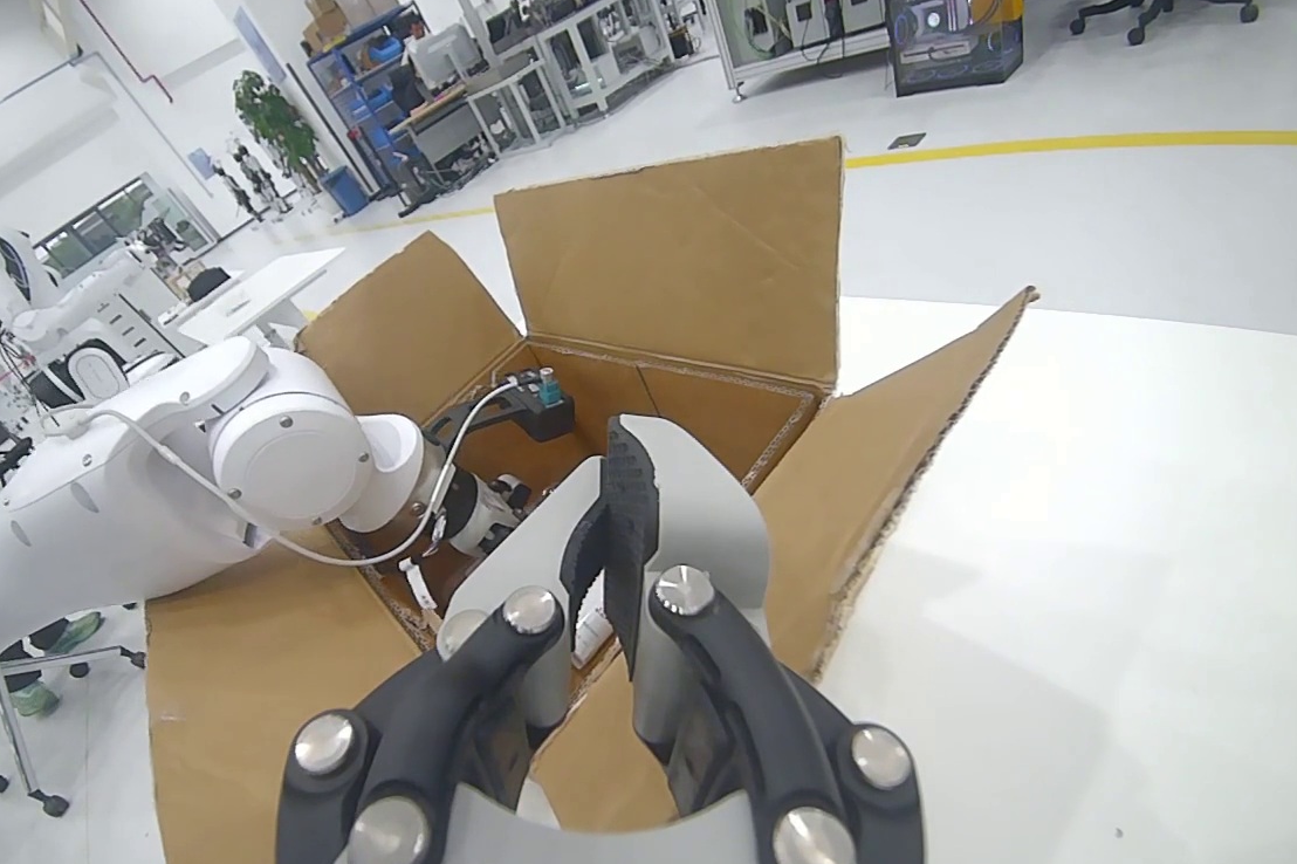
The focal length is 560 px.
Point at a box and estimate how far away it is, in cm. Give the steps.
Position in the image: (955, 26)
Opposite edges: (892, 32), (1020, 14)
Apparent span = sqrt((1020 - 892)^2 + (32 - 14)^2) = 129 px
True span ≈ 50.4 cm
Depth = focal length * true span / apparent span = 560 * 50.4 / 129 = 218.8 cm
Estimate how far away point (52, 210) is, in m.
5.202
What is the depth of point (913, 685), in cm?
32.7
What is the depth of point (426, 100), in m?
4.953
